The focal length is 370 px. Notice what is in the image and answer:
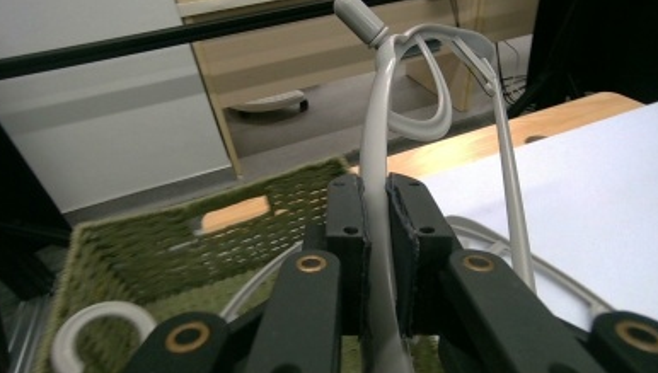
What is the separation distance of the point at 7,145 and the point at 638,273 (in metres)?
1.370

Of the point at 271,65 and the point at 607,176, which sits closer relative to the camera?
the point at 607,176

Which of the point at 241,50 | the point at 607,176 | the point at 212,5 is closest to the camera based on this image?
the point at 607,176

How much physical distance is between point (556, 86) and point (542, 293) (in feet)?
4.721

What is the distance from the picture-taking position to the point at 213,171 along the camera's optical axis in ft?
5.011

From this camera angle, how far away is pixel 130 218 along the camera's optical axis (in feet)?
1.142

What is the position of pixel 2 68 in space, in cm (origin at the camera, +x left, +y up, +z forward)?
(75.9, 27.4, 86.8)

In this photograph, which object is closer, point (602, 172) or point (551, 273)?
point (551, 273)

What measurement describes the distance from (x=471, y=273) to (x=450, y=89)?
6.495 feet

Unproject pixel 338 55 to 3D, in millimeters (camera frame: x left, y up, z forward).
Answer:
(-39, 533, 1495)

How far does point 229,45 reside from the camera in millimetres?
1326

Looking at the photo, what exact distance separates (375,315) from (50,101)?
1.437 meters

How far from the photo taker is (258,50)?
1372 millimetres

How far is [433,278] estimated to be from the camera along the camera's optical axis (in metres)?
0.077

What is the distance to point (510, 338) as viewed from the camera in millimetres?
52

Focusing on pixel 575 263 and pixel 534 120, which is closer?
pixel 575 263

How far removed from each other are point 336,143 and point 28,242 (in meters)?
1.177

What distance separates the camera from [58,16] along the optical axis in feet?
3.558

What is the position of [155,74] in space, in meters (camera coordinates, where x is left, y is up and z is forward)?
(0.582, 0.379, 1.248)

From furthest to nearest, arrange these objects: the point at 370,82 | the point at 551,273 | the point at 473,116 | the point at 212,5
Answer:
the point at 370,82, the point at 473,116, the point at 212,5, the point at 551,273

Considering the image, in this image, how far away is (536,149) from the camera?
55.4cm

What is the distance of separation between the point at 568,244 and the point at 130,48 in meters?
1.008

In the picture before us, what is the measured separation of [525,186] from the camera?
49.2 centimetres
